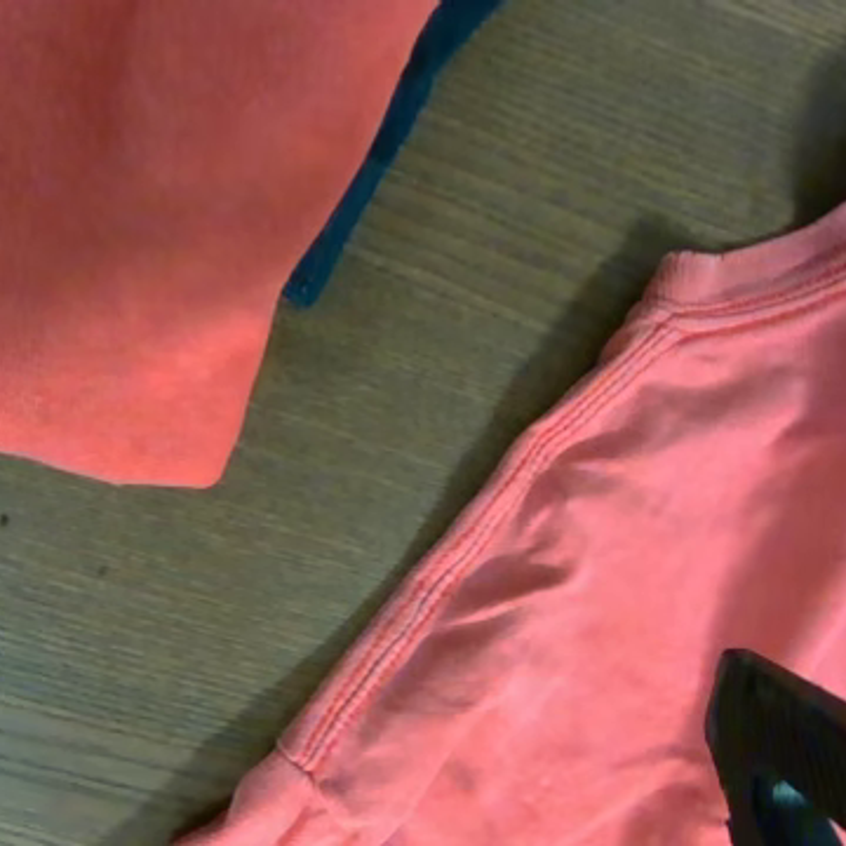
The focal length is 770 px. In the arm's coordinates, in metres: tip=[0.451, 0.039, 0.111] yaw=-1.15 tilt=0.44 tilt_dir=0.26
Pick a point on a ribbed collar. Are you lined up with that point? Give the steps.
Ribbed collar: pixel (818, 231)
Where the gripper would land: (309, 534)
Offset right in the image ≈ 0.144 m
Offset up in the image ≈ 0.087 m
Image right, in the arm's axes = (cos(yaw), sin(yaw)) = (cos(-1.15), sin(-1.15)) = (0.408, -0.913)
Image up, in the arm's axes = (-sin(yaw), cos(yaw)) = (0.913, 0.408)
Move = offset right × image right + offset up × image up = 0.144 × (0.408, -0.913) + 0.087 × (0.913, 0.408) = (0.138, -0.096) m
Goal = tip + move = (0.451, 0.039) + (0.138, -0.096) = (0.589, -0.057) m
Length of the move = √(0.138² + (-0.096)²) = 0.168 m
Lined up (within 0.02 m)? 0.168 ≥ 0.02, so no
